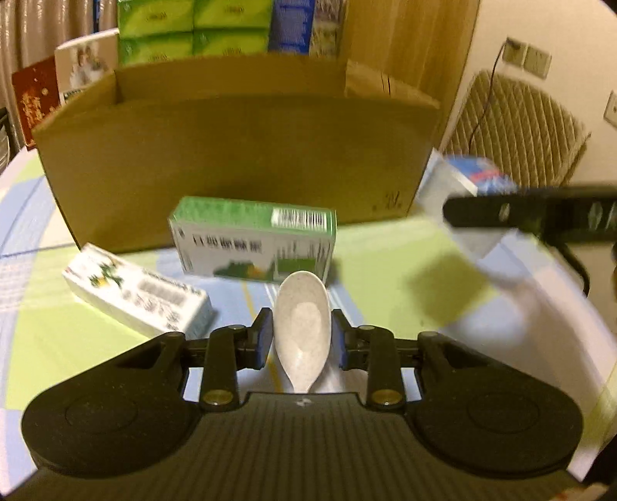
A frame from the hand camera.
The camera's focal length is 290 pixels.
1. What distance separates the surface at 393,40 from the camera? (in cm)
Looking through the camera, the surface at 393,40 is about 65.3 centimeters away.
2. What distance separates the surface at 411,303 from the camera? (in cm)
Looking through the camera, the surface at 411,303 is about 23.6 centimeters away.
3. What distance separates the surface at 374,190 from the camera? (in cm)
Looking through the camera, the surface at 374,190 is about 27.2 centimeters away.
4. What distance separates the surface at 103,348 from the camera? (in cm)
Looking through the camera, the surface at 103,348 is about 16.6 centimeters away.
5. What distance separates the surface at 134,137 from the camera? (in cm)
Looking through the camera, the surface at 134,137 is about 16.6 centimeters away.
